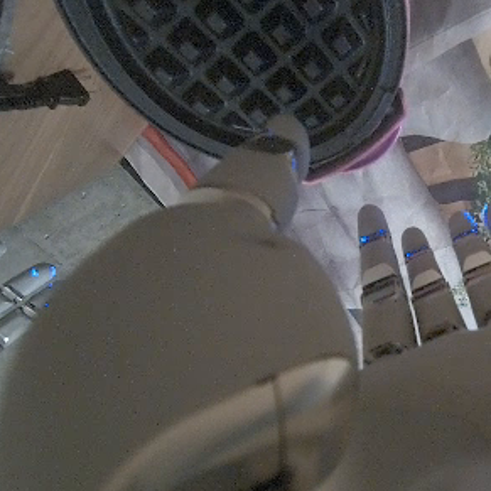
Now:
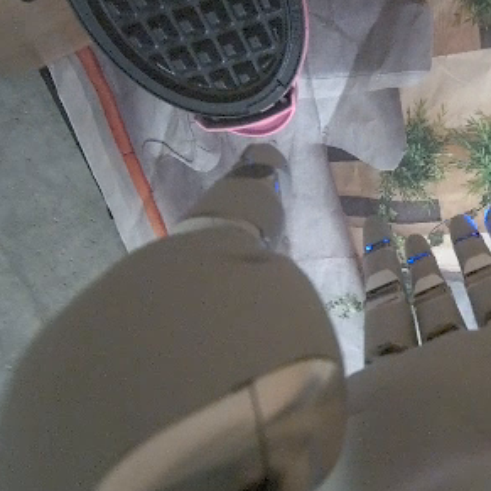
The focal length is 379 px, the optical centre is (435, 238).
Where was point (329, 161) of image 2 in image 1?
[407, 152]
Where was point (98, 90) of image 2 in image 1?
[171, 161]
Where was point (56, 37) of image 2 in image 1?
[121, 127]
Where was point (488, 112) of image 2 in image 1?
out of view
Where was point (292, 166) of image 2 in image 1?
[370, 171]
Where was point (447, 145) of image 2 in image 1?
out of view
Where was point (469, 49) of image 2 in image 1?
out of view
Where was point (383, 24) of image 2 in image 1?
out of view
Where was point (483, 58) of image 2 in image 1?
out of view
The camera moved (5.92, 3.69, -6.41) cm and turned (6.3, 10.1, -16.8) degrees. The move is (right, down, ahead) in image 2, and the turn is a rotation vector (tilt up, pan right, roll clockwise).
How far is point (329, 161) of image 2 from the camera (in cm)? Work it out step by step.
Same point in image 1: (407, 152)
Lens distortion: small, but non-square pixels can throw off triangulation
Depth by eye ≈ 58.1 cm
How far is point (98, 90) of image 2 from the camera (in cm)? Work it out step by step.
Same point in image 1: (171, 161)
Lens distortion: small, but non-square pixels can throw off triangulation
Depth by eye ≈ 68.1 cm
